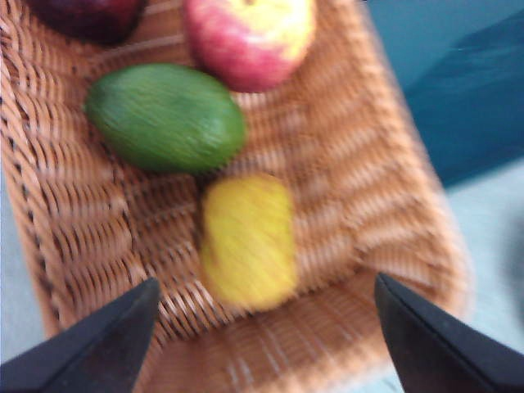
- the yellow-brown oval fruit @ column 247, row 241 measured width: 48 millimeters
- the yellow-brown oval fruit @ column 247, row 241 major axis length: 67 millimeters
- camera depth of the green oval fruit @ column 165, row 117: 185 millimeters
